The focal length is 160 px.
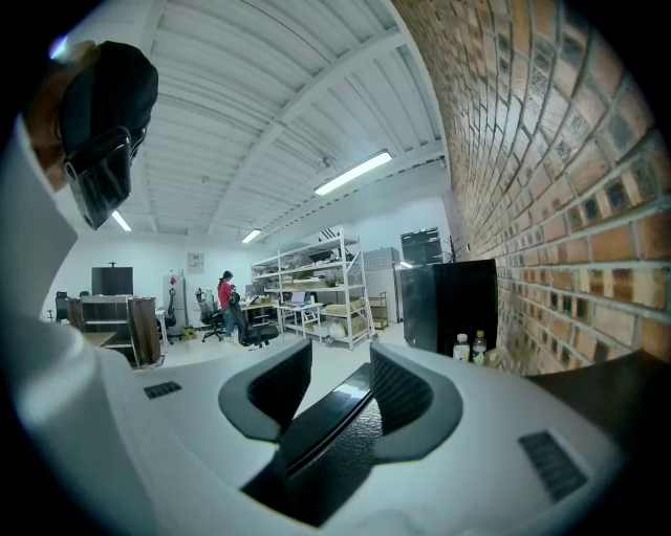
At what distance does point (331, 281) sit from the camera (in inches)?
116.16

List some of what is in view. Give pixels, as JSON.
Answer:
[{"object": "black textured panel", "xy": [337, 441]}]

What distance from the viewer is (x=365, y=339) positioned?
9.104 feet

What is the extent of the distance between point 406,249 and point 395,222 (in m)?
0.720

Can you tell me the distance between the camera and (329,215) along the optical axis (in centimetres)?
352.8

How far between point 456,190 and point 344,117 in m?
1.668

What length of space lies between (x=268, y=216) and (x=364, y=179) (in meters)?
2.617

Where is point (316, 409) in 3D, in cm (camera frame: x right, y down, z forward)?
(-7.2, 50.9, 42.7)

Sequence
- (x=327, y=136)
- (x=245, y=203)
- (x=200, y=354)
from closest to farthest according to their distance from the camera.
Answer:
(x=327, y=136) → (x=200, y=354) → (x=245, y=203)

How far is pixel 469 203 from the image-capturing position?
46.86 inches

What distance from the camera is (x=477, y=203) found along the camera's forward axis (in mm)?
915

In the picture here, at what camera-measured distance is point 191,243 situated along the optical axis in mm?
3423

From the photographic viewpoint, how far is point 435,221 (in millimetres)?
3146

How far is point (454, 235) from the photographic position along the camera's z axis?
265.2cm

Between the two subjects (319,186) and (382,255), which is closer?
(319,186)

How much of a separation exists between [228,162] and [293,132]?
1077 millimetres

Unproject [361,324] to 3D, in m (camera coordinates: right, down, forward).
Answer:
(0.445, 1.115, 2.760)

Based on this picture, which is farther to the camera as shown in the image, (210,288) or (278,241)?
(278,241)
